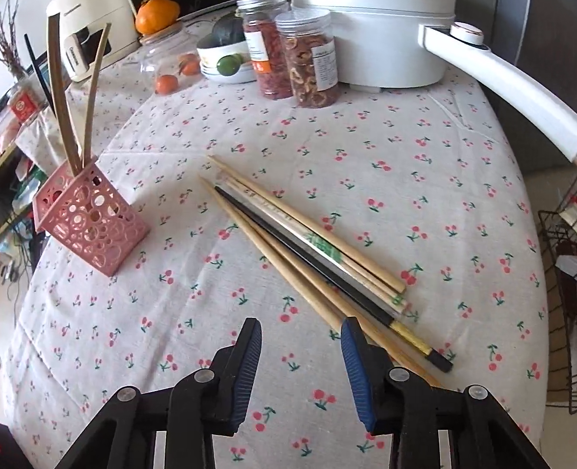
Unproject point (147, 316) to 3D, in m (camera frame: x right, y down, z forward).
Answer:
(-0.119, 0.066, 0.194)

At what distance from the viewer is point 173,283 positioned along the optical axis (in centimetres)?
20.6

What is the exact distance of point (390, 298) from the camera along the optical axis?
0.541 feet

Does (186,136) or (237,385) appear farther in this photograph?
(186,136)

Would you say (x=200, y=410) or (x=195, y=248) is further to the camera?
(x=195, y=248)

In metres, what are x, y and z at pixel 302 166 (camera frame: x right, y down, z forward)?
(0.013, -0.065, 0.250)

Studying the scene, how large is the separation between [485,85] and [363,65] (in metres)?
0.143

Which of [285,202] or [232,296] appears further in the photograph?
[285,202]

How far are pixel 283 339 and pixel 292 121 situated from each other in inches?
9.21

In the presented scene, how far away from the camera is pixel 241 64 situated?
1.028 ft

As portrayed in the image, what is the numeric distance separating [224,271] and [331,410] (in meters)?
0.128

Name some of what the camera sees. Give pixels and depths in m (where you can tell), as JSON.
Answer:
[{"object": "white pot", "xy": [371, 29]}, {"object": "loose chopsticks", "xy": [301, 247], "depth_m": 0.201}]

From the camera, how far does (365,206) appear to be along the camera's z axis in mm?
214

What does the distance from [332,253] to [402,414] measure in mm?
140

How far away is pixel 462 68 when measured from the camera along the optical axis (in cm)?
19.1

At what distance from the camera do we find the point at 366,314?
167 mm

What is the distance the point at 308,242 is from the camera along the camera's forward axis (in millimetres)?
202

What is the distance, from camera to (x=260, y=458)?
0.408 ft
